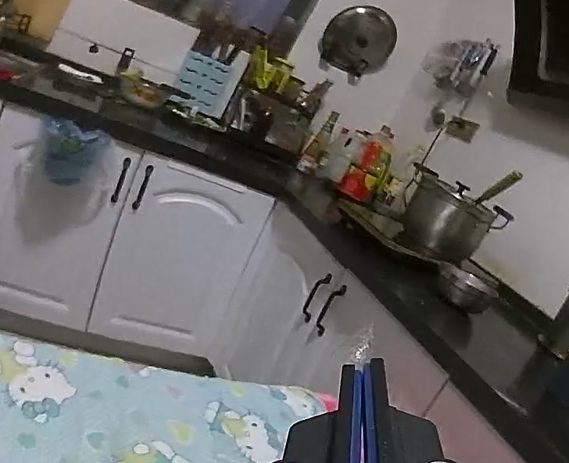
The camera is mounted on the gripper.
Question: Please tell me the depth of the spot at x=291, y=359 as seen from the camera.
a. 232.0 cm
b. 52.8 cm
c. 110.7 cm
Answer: c

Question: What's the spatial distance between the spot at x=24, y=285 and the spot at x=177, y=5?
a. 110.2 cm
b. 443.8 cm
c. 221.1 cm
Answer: a

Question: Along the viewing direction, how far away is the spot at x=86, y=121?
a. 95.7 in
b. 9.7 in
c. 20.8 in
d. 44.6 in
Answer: d

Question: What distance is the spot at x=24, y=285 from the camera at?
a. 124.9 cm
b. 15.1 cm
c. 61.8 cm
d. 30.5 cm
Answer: a

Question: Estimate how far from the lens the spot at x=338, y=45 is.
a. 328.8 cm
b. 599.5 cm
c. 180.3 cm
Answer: c

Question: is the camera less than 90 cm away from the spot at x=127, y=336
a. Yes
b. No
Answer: b

